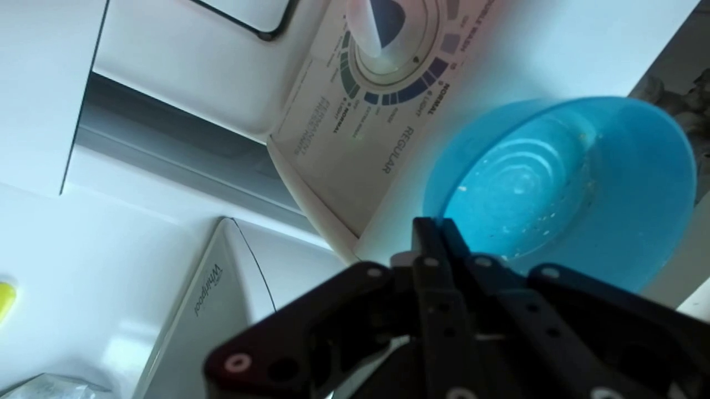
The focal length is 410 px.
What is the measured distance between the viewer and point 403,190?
21.6 cm

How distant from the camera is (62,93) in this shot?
1.067 ft

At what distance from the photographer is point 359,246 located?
236mm

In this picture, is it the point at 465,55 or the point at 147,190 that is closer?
the point at 465,55

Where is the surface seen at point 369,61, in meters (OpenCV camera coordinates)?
(0.007, -0.088, 0.255)

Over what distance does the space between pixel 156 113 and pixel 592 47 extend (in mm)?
389

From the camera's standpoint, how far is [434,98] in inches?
8.96

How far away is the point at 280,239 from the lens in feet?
1.348

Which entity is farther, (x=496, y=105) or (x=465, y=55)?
(x=465, y=55)

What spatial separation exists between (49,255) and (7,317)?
96 mm

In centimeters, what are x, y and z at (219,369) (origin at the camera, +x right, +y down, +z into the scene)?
(-2.8, 3.4, 8.2)

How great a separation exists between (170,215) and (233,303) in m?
0.113

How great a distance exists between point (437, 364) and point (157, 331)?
1.533 feet

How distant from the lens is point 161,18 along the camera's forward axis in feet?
1.040

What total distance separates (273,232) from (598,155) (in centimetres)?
30.1

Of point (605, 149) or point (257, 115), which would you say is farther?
point (257, 115)

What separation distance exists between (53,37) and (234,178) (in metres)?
0.188

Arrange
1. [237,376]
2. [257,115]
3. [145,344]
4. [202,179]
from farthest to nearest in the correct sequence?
[145,344] > [202,179] > [257,115] > [237,376]

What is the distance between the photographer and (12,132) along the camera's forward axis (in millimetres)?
334

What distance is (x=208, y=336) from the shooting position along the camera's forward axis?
1.222 ft

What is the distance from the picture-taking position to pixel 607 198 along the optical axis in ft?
0.666

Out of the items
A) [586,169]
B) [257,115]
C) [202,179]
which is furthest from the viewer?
[202,179]

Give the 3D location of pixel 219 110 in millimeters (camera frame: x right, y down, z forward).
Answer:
(-121, -79, 355)
